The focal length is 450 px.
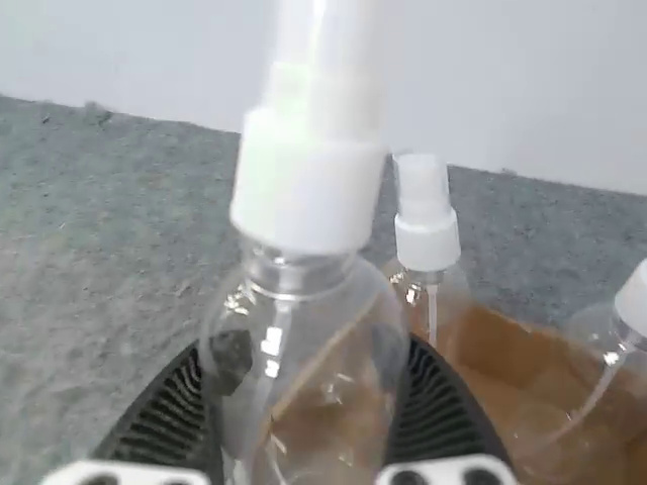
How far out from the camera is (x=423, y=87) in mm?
325

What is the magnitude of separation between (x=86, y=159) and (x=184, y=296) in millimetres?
185

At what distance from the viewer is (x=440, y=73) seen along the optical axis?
0.314 m

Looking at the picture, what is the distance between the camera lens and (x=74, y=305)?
28.9 centimetres

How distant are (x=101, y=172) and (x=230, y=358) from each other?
1.091 feet

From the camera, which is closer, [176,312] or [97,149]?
[176,312]

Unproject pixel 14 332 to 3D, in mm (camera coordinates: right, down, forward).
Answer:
(-193, 54, 276)

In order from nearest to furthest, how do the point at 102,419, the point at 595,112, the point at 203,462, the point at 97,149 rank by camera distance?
the point at 203,462, the point at 102,419, the point at 595,112, the point at 97,149

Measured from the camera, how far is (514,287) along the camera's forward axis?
0.300 metres

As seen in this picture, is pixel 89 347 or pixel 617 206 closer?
pixel 89 347

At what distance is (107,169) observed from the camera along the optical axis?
38.0 cm

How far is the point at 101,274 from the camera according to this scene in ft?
1.004

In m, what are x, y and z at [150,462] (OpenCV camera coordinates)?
(-0.032, 0.038, 0.080)

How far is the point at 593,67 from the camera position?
288mm

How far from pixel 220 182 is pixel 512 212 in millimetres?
227

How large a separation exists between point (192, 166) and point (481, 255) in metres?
0.241

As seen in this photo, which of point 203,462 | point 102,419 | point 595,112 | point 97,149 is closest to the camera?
point 203,462

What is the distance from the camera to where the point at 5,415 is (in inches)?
9.53

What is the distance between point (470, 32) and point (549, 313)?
18.5 cm

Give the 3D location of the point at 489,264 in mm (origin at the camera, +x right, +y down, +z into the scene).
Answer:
(107, 14, 311)

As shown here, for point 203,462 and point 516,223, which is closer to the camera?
point 203,462

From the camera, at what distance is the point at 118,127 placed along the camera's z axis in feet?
1.376

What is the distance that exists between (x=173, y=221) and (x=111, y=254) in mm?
47
